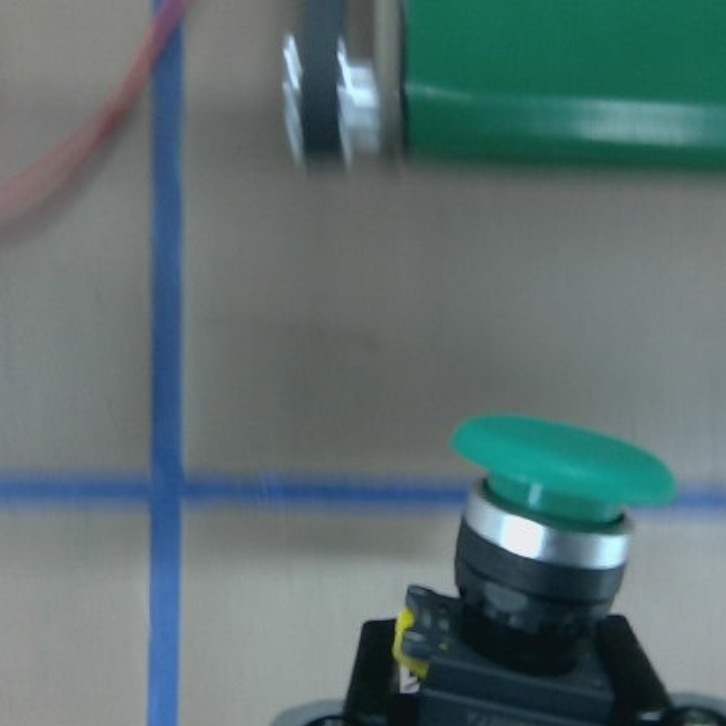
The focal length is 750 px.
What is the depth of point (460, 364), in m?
0.26
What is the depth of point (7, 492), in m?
0.25
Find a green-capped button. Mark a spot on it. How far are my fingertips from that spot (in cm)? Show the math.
Where the fingertips would meet: pixel (491, 662), depth ≈ 16.0 cm
Green-capped button: pixel (570, 475), depth ≈ 13.1 cm
Forward = object depth − fingertip depth = 13.1 − 16.0 = -2.9 cm
Right of the fingertips ≈ 1.2 cm
Down from the fingertips ≈ -4.3 cm
Straight-line distance = √(forward² + right² + down²) = √((-2.9)² + 1.2² + (-4.3)²) = 5.3 cm
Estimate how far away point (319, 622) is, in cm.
26.0
